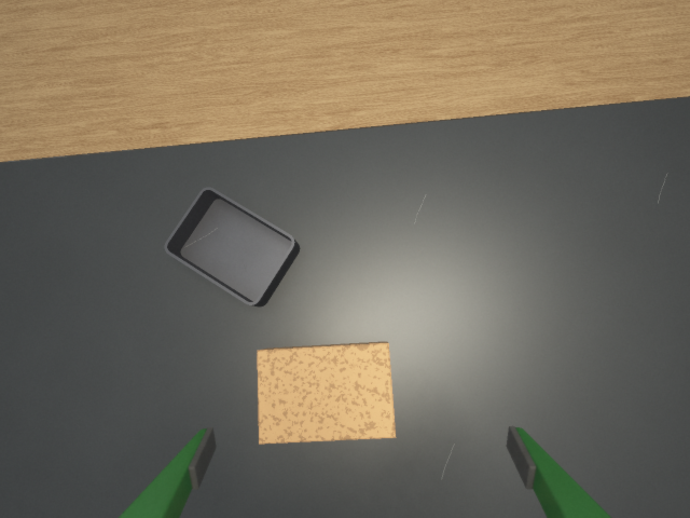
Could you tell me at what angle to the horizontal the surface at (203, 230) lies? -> Around 1 deg
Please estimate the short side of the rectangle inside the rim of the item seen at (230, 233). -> Around 4.5 centimetres
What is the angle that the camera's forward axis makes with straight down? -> Around 10 deg
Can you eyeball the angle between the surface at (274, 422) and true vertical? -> Around 90 deg
